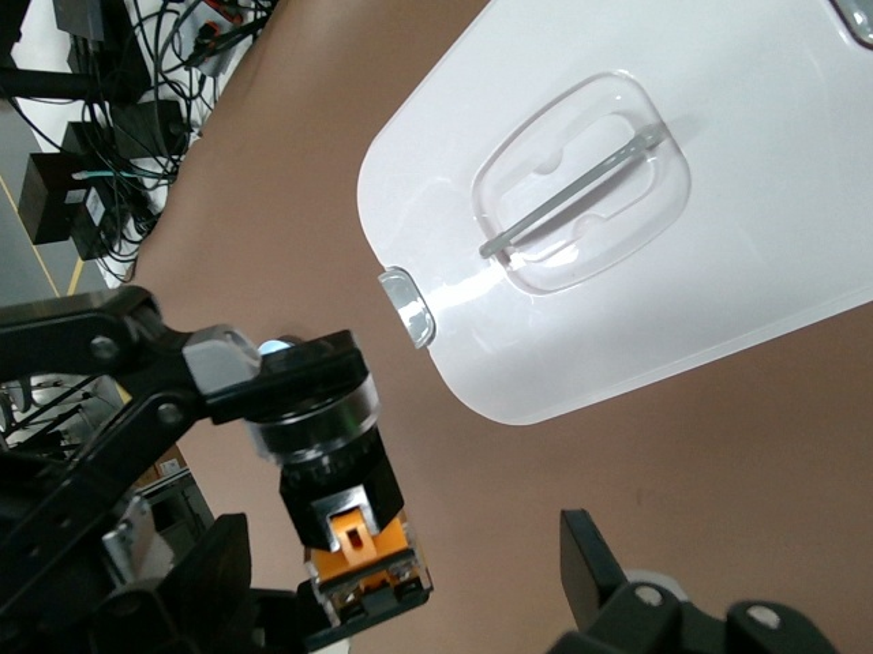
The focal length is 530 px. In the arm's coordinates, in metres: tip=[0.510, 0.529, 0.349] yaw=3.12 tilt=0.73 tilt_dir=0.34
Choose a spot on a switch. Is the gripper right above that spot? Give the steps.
Switch: pixel (358, 534)
Going straight down, the gripper lands at: (404, 521)
Gap right in the picture ≈ 0.012 m, after correcting for the viewing angle (in raw pixels, the point is left of the landing spot)
Gap up in the picture ≈ 0.021 m, after correcting for the viewing angle (in raw pixels, the point is below the landing spot)
Picture right, in the arm's axes = (cos(yaw), sin(yaw)) = (cos(3.12), sin(3.12)) = (-1.000, 0.022)
Picture up, in the arm's axes = (-sin(yaw), cos(yaw)) = (-0.022, -1.000)
Move = gap right * picture right + gap up * picture up = 0.012 * (-1.000, 0.022) + 0.021 * (-0.022, -1.000) = (-0.012, -0.021) m
New position = tip + move = (0.510, 0.529) + (-0.012, -0.021) = (0.498, 0.508) m
Length of the move = sqrt((-0.012)^2 + (-0.021)^2) = 0.024 m
Lined up (within 0.02 m)? 0.024 >= 0.02, so no
